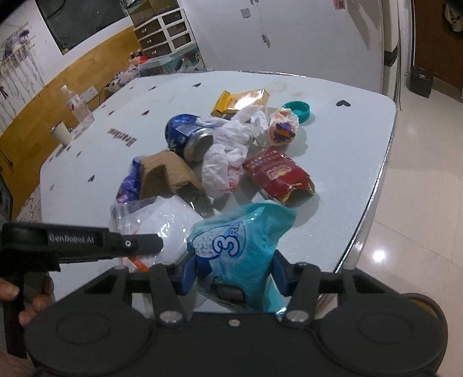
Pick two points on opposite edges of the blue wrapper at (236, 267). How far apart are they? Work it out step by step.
Real size ≈ 6.7 cm
Endpoints: (231, 308), (244, 205)
Size in pixels = √((244 - 231)² + (308 - 205)²) = 104 px
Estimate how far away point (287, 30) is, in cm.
77.5
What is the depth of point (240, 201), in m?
0.280
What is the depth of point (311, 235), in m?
0.224
